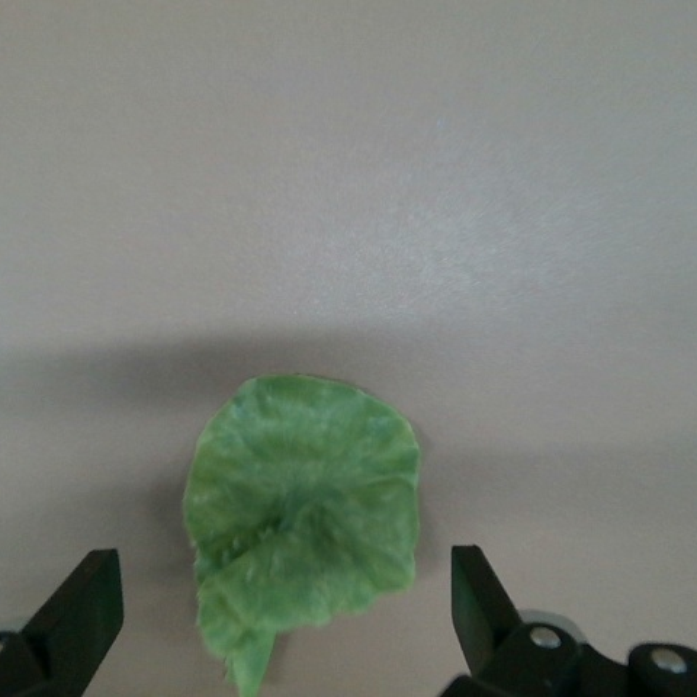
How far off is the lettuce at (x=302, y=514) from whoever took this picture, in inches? 10.1 inches.
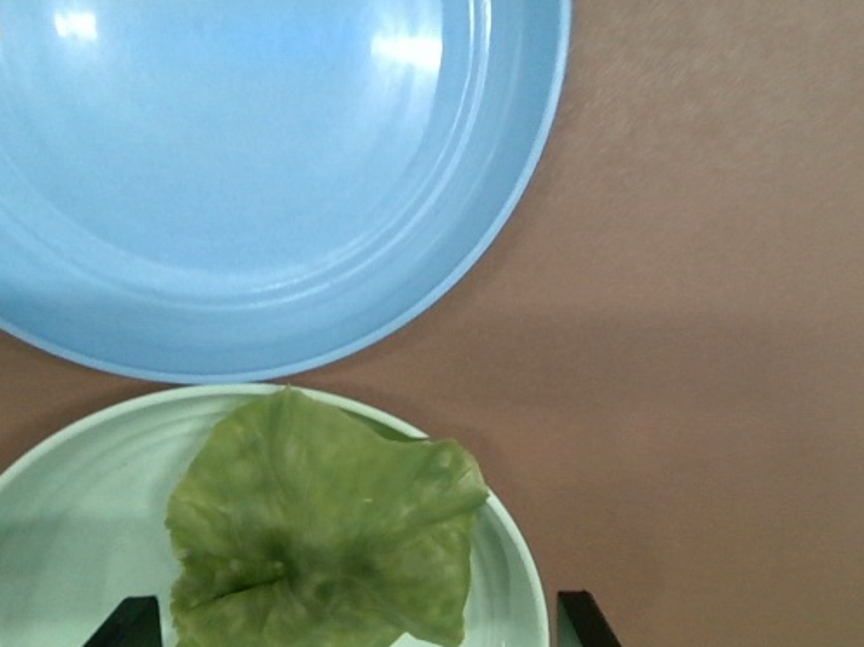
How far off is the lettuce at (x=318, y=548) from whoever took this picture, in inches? 7.0 inches.
